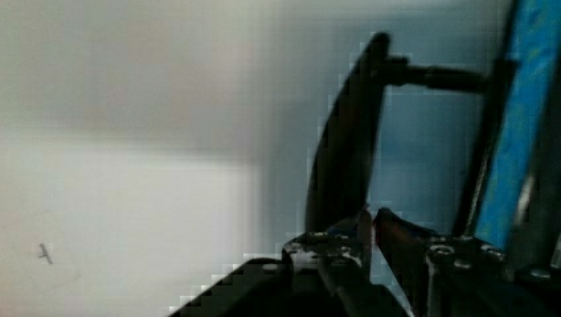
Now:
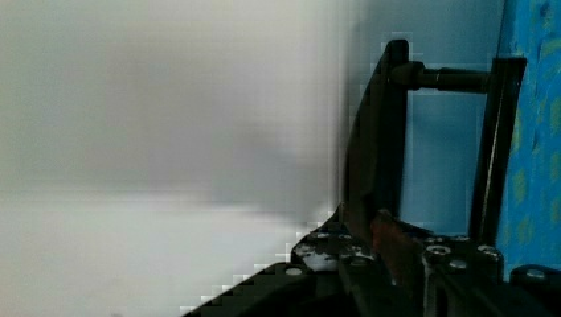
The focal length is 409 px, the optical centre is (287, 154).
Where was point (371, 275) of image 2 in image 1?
on the gripper
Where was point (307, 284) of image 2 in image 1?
on the gripper
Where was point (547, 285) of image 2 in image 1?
on the gripper
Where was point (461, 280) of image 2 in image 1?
on the gripper
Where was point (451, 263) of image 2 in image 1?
on the gripper
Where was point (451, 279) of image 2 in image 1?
on the gripper
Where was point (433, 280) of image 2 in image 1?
on the gripper
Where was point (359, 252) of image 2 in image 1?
on the gripper
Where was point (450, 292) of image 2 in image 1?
on the gripper
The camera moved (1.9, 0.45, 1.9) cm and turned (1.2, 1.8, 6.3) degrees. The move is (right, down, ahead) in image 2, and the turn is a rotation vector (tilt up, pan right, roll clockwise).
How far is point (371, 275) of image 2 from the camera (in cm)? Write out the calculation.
Same point in image 1: it moves with the camera, so can't triangulate
Depth ~ 10.4 cm
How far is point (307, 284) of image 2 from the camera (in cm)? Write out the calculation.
Same point in image 1: it moves with the camera, so can't triangulate
Depth ~ 10.3 cm
